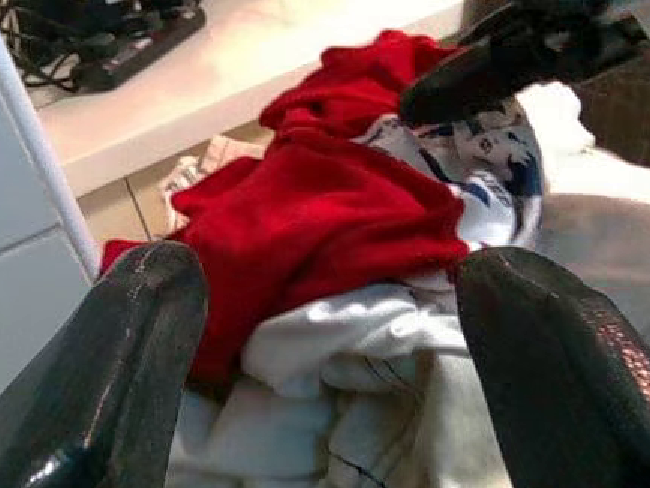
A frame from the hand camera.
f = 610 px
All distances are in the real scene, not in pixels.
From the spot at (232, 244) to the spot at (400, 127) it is 4.5 inches.
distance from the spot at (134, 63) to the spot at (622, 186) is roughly 21.0 inches
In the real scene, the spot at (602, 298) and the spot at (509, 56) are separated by 8.3 inches, point to point.
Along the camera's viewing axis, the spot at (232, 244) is 10.3 inches out.
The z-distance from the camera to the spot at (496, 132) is 11.6 inches.
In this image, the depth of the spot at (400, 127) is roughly 12.5 inches.
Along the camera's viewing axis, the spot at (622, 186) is 11.6 inches out.
